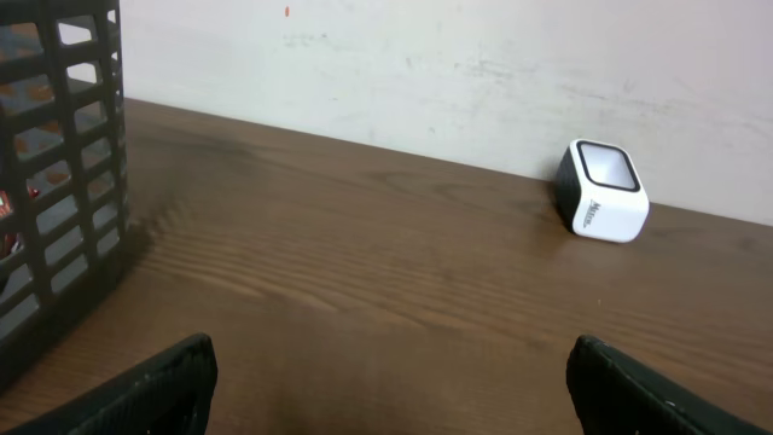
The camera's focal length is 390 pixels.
The grey basket located at x=63, y=157: still ahead of the fingertips after they advance 2 in in the direction they face?
A) No B) Yes
B
Please say whether the grey basket located at x=63, y=157 lies to the right of the robot's hand.
A) No B) Yes
A
